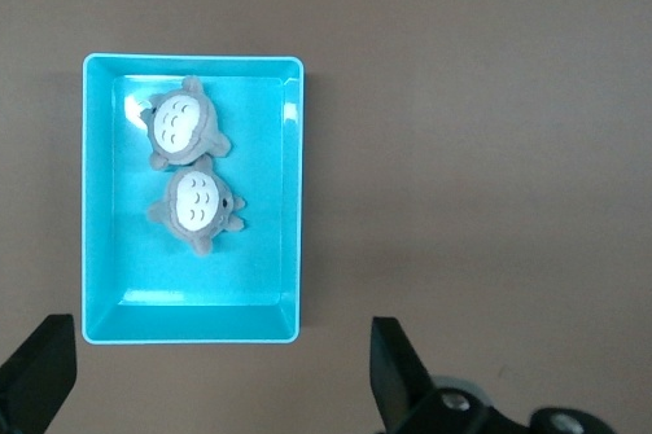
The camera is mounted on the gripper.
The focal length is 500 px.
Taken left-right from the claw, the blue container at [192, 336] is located 6 cm left.
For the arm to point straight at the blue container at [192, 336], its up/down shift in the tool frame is 18 cm down.
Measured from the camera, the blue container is 57 cm away.
